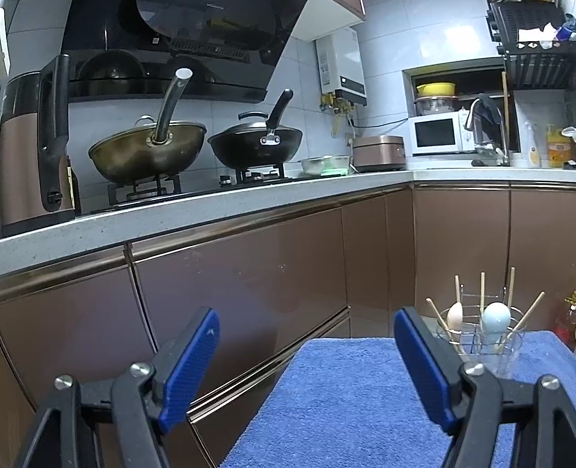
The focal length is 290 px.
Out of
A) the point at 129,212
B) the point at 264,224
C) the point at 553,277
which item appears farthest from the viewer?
the point at 553,277

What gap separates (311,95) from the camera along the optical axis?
1524 millimetres

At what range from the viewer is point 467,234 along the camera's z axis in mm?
1067

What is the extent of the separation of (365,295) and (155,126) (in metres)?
0.79

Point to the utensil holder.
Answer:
(482, 347)

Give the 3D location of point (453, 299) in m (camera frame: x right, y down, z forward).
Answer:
(0.765, 0.307, 1.166)

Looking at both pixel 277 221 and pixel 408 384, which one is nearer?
pixel 408 384

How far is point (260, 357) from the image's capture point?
59.8 cm

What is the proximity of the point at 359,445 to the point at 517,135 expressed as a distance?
1.70 meters

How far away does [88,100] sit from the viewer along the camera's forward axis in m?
0.73

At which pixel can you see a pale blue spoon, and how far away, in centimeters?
(495, 316), 32.1 centimeters

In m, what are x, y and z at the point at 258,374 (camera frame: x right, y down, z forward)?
(-0.069, 0.310, 0.587)

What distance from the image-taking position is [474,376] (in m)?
0.07

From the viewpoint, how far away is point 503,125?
3.702 feet

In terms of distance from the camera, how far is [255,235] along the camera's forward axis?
0.58 m

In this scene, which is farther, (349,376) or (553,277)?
(553,277)

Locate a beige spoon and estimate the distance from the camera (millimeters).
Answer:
(455, 315), 363 millimeters

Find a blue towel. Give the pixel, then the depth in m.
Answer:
(358, 424), 0.354 m

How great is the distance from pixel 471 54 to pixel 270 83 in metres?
1.24

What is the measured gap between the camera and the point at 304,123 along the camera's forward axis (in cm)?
150.1

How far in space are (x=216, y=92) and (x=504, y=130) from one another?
4.674ft
